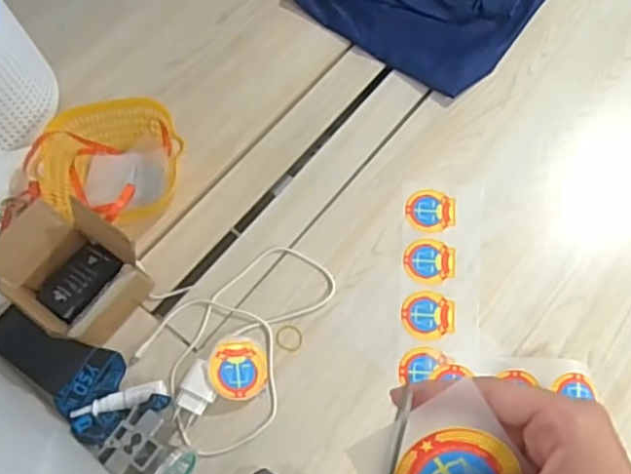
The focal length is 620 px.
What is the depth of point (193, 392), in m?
0.704
